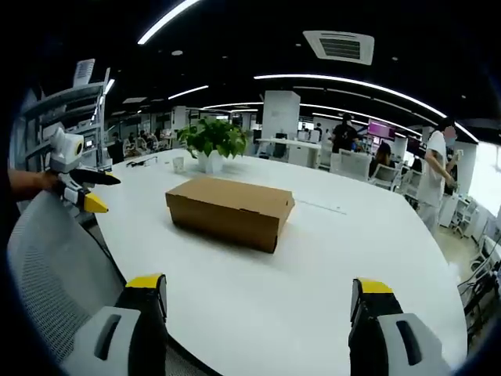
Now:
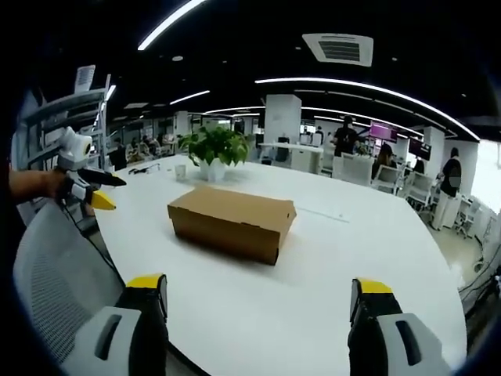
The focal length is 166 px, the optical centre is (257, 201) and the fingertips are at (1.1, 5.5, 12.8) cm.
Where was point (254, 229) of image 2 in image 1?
[253, 216]
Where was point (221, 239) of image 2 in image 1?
[219, 226]
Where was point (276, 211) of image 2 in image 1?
[275, 199]
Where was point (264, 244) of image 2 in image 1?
[263, 231]
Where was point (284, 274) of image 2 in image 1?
[282, 262]
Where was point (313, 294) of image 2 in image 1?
[312, 284]
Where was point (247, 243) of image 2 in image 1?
[246, 230]
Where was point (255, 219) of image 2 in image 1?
[254, 206]
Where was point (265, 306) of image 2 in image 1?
[264, 294]
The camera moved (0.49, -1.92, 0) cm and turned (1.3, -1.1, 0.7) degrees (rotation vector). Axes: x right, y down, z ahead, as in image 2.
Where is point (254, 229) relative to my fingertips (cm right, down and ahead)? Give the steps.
Match in image 1: (253, 216)
Lens distortion: small
Without the rotation = (253, 216) rotated by (-1.3, 1.1, -0.7) degrees = (256, 220)
Parallax in y = 220 − 229 = -9 px, too small to triangulate
Estimated depth ≈ 31.8 cm
Right of the camera = (x − centre x) × depth ÷ focal length = (254 − 257) × 31.8 ÷ 166 = -0.6 cm
Down from the camera = (y − centre y) × depth ÷ focal length = (229 − 201) × 31.8 ÷ 166 = 5.4 cm
Offset = (right, down, depth) − fingertips = (-0.6, 5.4, 31.8) − (1.1, 5.5, 12.8) = (-1.7, -0.1, 19.0) cm
Between the fingers? no
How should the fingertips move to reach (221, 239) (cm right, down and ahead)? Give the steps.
Match in image 1: (219, 226)
Lens distortion: small
Without the rotation = (219, 226) rotated by (-1.3, 1.1, -0.7) degrees = (223, 230)
Parallax in y = 230 − 239 = -9 px, too small to triangulate
Estimated depth ≈ 36.2 cm
Right of the camera ≈ -8.3 cm
Down from the camera ≈ 8.6 cm
Offset = (right, down, depth) − fingertips = (-8.3, 8.6, 36.2) − (1.1, 5.5, 12.8) = (-9.4, 3.1, 23.4) cm
Between the fingers? no
